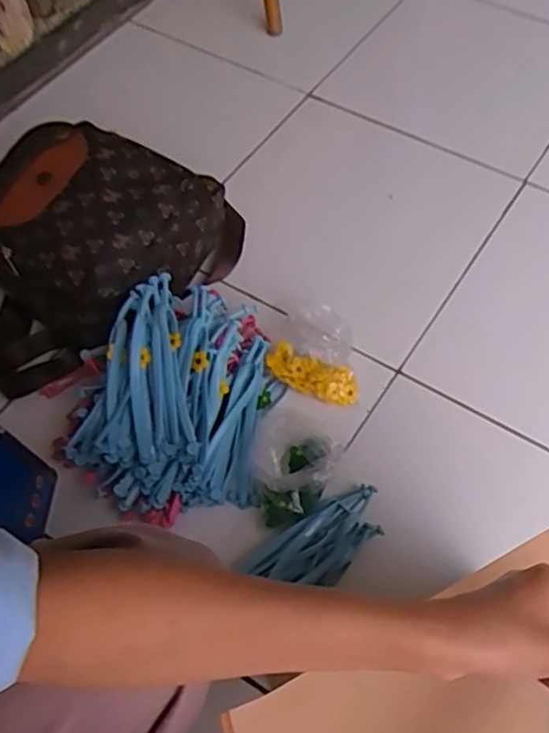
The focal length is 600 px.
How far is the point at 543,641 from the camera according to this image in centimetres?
27.6

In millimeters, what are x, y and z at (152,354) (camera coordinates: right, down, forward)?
(-127, -10, 665)

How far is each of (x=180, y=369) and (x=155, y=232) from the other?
0.180 meters

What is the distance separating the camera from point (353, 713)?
0.355 metres

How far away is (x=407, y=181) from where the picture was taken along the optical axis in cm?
90.3

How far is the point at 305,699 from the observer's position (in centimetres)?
36.4

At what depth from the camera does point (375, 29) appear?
3.718ft

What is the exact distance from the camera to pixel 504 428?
72.3cm

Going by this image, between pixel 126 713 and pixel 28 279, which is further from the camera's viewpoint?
pixel 28 279

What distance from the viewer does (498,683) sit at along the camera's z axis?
346 millimetres

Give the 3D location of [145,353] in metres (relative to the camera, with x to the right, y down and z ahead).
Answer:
(-0.134, -0.011, 0.666)

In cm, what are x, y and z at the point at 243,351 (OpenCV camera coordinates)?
(-3.5, -1.5, 74.8)

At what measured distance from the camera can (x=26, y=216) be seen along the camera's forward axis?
2.465 ft

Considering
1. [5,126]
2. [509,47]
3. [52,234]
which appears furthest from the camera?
[509,47]

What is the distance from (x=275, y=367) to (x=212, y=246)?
20.9 centimetres

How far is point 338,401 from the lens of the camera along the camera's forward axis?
735 millimetres

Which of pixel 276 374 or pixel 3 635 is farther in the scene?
pixel 276 374

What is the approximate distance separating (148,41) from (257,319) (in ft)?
2.029

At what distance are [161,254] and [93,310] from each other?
0.103 m

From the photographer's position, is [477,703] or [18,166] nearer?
[477,703]

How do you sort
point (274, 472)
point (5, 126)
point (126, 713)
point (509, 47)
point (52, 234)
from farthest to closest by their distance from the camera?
point (509, 47) > point (5, 126) > point (52, 234) > point (274, 472) > point (126, 713)

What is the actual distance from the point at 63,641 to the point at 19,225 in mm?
574

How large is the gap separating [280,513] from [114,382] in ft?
0.749
